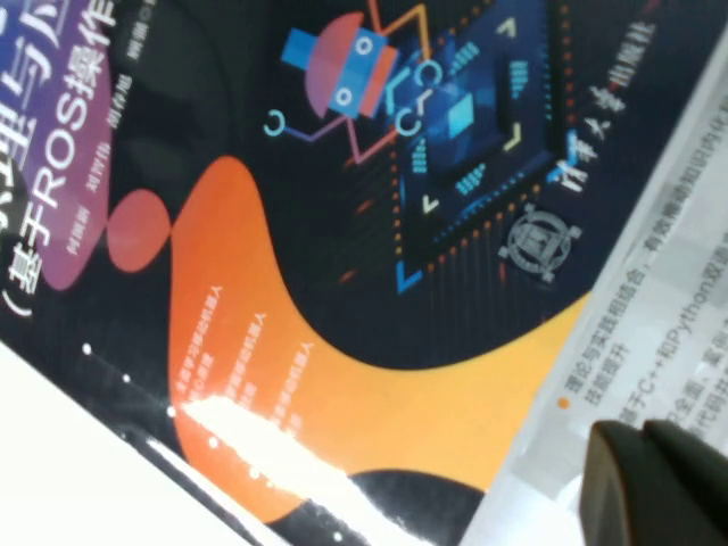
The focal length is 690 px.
Operator: the depth at the spot at (187, 520)?
Robot: 25 centimetres.
Operator: What's the camera depth reading for the spot at (683, 225)?
Robot: 16 centimetres.
Operator: distance from camera to the spot at (698, 383)?
Robot: 16 centimetres.
Operator: Which one's further back, the spot at (16, 415) or the spot at (691, 251)?
Robot: The spot at (16, 415).
